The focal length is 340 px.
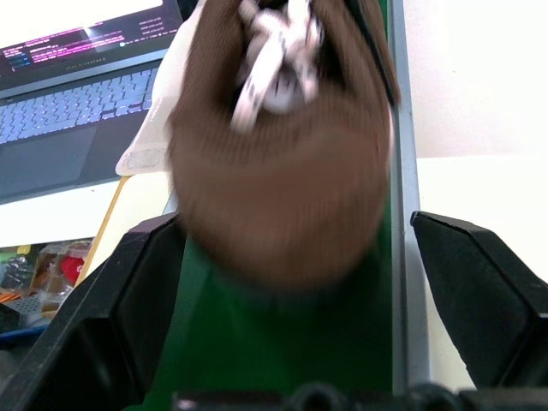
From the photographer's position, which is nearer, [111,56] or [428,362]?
[428,362]

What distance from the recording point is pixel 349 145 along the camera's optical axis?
0.082 metres

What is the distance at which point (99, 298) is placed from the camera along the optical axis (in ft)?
0.204

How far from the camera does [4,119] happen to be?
460mm

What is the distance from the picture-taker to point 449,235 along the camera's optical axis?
83 mm

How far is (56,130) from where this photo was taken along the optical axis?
0.411 meters

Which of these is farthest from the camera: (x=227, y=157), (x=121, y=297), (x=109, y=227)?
(x=109, y=227)

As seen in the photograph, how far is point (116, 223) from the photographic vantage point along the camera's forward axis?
0.669 ft

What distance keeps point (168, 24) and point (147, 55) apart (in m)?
0.049

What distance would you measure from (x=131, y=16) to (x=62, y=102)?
14.7 centimetres

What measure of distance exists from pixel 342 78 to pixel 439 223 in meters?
0.048

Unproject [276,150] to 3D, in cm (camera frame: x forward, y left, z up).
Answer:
(8.3, -0.1, 1.4)

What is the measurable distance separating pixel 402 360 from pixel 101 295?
79 millimetres

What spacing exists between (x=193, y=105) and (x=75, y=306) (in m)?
0.060

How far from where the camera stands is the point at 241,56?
0.101 m

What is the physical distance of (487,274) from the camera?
6.9cm

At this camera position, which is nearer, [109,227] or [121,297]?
[121,297]

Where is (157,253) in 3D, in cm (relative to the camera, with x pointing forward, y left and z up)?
(7.6, 2.6, -1.0)

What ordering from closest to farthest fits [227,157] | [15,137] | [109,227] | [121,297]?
[121,297], [227,157], [109,227], [15,137]

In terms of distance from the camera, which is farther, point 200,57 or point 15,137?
point 15,137

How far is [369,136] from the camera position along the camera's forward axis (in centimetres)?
8.5

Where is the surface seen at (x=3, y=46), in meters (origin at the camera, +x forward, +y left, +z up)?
(0.457, 0.371, 0.221)
